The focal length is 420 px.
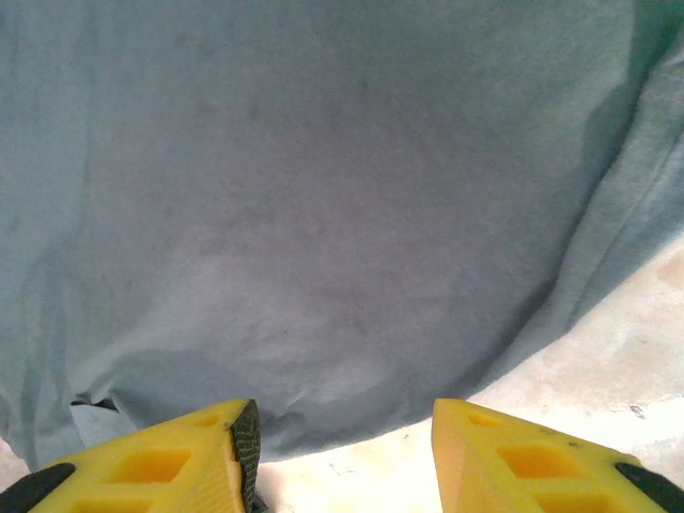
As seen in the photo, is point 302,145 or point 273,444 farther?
point 273,444

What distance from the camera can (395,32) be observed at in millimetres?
184

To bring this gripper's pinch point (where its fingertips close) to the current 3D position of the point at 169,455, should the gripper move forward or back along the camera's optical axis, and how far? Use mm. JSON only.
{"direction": "back", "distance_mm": 22}

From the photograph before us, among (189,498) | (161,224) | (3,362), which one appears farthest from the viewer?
(3,362)

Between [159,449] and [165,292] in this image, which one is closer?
[159,449]

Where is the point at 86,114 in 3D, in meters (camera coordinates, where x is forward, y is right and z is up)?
(0.292, -0.180, 0.103)

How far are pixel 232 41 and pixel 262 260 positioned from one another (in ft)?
0.394

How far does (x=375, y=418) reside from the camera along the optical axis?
0.224 meters

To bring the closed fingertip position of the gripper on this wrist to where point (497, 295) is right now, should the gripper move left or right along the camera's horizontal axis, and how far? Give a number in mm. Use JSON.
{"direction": "right", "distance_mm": 67}

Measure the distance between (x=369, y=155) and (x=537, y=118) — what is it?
0.073m

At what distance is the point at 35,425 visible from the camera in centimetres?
40.7

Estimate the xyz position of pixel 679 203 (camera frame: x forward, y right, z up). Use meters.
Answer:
(0.148, 0.120, 0.020)

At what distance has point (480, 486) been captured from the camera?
0.207 feet

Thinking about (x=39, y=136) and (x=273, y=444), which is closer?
(x=273, y=444)

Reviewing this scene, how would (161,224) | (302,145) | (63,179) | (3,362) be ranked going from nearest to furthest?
(302,145)
(161,224)
(63,179)
(3,362)

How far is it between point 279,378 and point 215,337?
53mm

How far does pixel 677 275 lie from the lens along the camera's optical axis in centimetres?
15.2

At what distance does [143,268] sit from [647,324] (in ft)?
0.945

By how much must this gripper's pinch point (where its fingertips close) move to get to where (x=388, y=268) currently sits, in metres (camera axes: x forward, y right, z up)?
(0.112, 0.022, 0.032)

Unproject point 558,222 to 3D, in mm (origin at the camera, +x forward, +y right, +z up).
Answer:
(167, 86, 15)

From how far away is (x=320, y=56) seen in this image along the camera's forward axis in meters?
0.203

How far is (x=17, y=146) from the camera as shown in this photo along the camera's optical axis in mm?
340

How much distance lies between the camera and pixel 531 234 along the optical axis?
0.566 feet

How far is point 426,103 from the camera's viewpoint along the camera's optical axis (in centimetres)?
18.3

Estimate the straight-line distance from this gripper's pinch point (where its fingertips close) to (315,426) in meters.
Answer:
0.163

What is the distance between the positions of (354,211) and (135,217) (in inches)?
6.58

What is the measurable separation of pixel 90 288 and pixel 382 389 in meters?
0.247
